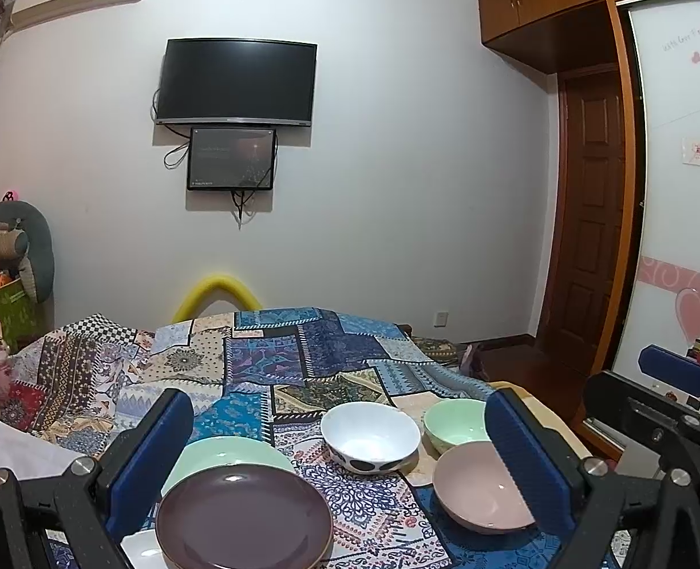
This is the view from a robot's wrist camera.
Operator: Does the camera see the green bowl at (454,423) from a shorter distance than the pink bowl at (480,488)? Yes or no?
Robot: No
Operator: What's the camera depth reading for the dark brown plate at (243,528) (centimeters)?
Robot: 30.8 centimetres
Operator: Please tell me the depth of the pale green plate at (230,454) as seen from the camera. Answer in centimeters.
Robot: 45.0 centimetres
Operator: Which of these is closer to the viewer: pixel (564,30) or the patchwork cloth at (281,356)?
Robot: The patchwork cloth at (281,356)
Operator: Check which of pixel (314,489) and pixel (256,32) is farther from the camera.
Robot: Pixel (256,32)
Operator: Please tell me the depth of pixel (208,156) as seen from the camera. Answer in centimeters.
Robot: 141.1 centimetres
Operator: how far is the patchwork cloth at (281,356) from the dark brown plate at (243,528) in real life
Answer in centimeters.
Robot: 55.0 centimetres
